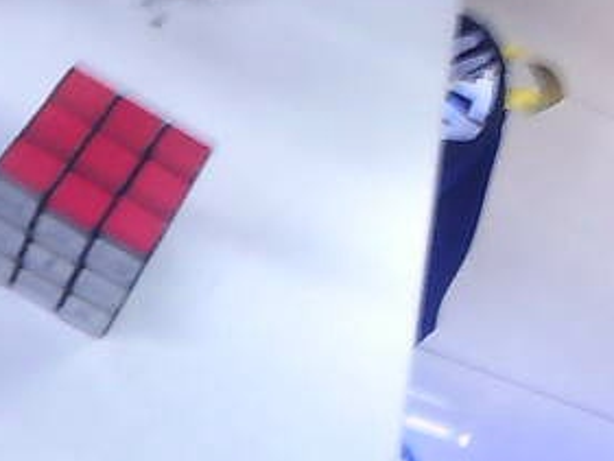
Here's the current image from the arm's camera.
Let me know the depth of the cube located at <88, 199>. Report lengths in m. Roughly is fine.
Somewhere near 0.32 m.
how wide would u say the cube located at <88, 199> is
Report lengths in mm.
About 56 mm, judging by the image.
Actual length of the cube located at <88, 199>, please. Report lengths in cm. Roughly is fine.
I'd put the cube located at <88, 199> at 8 cm.
